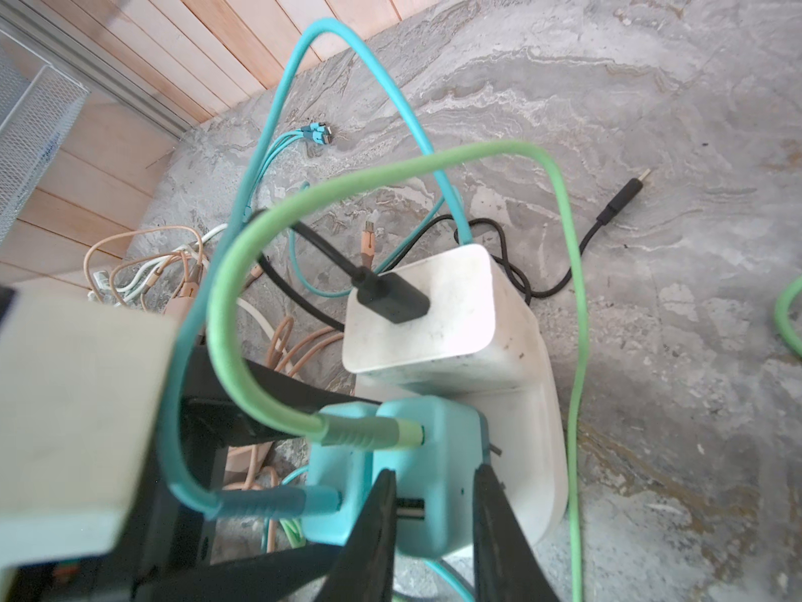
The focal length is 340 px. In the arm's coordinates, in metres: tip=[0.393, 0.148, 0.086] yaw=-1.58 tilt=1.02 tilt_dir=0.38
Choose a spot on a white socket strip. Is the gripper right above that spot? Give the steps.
White socket strip: at (537, 453)
Spot straight below the gripper: (422, 486)
Error right in the image: about 0.023 m
Error up in the image: about 0.007 m
Image right, in the arm's axes = (cos(yaw), sin(yaw)) = (cos(-1.58), sin(-1.58)) = (-0.009, -1.000)
Image up, in the arm's axes = (-sin(yaw), cos(yaw)) = (1.000, -0.009)
Move = error right * image right + error up * image up = 0.023 * (-0.009, -1.000) + 0.007 * (1.000, -0.009) = (0.007, -0.023) m
New position = tip + move = (0.393, 0.148) + (0.007, -0.023) = (0.400, 0.125) m
Distance to move = sqrt(0.007^2 + (-0.023)^2) = 0.024 m
Lined up (within 0.02 m)? 0.024 >= 0.02, so no
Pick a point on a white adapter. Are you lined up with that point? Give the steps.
White adapter: at (438, 317)
Spot straight below the gripper: (422, 486)
Error right in the image: about 0.012 m
Error up in the image: about 0.041 m
Image right, in the arm's axes = (cos(yaw), sin(yaw)) = (cos(-1.58), sin(-1.58)) = (-0.009, -1.000)
Image up, in the arm's axes = (-sin(yaw), cos(yaw)) = (1.000, -0.009)
Move = error right * image right + error up * image up = 0.012 * (-0.009, -1.000) + 0.041 * (1.000, -0.009) = (0.041, -0.012) m
New position = tip + move = (0.393, 0.148) + (0.041, -0.012) = (0.434, 0.136) m
Distance to move = sqrt(0.041^2 + (-0.012)^2) = 0.043 m
Lined up (within 0.02 m)? 0.043 >= 0.02, so no
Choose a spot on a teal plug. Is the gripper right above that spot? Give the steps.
Teal plug: at (448, 433)
Spot straight below the gripper: (422, 486)
Error right in the image: about 0.008 m
Error up in the image: about 0.012 m
Image right, in the arm's axes = (cos(yaw), sin(yaw)) = (cos(-1.58), sin(-1.58)) = (-0.009, -1.000)
Image up, in the arm's axes = (-sin(yaw), cos(yaw)) = (1.000, -0.009)
Move = error right * image right + error up * image up = 0.008 * (-0.009, -1.000) + 0.012 * (1.000, -0.009) = (0.012, -0.008) m
New position = tip + move = (0.393, 0.148) + (0.012, -0.008) = (0.405, 0.140) m
Distance to move = sqrt(0.012^2 + (-0.008)^2) = 0.014 m
Lined up (within 0.02 m)? 0.014 < 0.02, so yes
